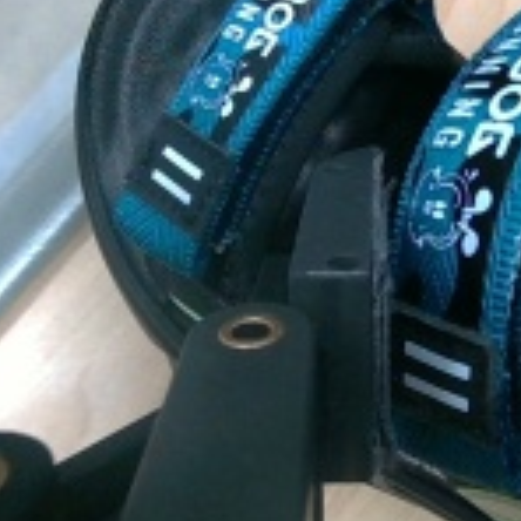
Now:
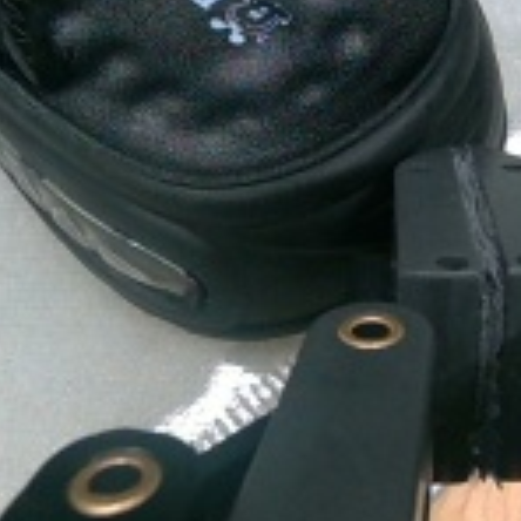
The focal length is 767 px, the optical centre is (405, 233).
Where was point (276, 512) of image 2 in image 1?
on the gripper
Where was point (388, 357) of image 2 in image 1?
on the gripper
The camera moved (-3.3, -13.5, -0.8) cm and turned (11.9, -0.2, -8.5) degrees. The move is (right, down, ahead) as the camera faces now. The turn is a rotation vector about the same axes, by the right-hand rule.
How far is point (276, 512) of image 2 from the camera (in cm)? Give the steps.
In image 1: it moves with the camera, so can't triangulate
Depth ≈ 5.5 cm
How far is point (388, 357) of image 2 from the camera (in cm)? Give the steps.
In image 1: it moves with the camera, so can't triangulate
Depth ≈ 7.3 cm
